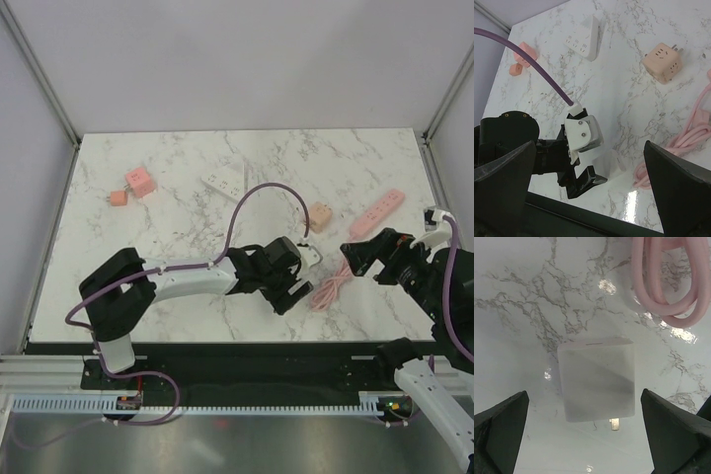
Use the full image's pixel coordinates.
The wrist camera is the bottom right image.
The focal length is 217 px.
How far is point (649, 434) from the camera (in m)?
0.132
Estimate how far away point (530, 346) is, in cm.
17.3
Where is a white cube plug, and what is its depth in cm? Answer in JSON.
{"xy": [598, 378], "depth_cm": 15.1}
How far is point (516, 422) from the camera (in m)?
0.124
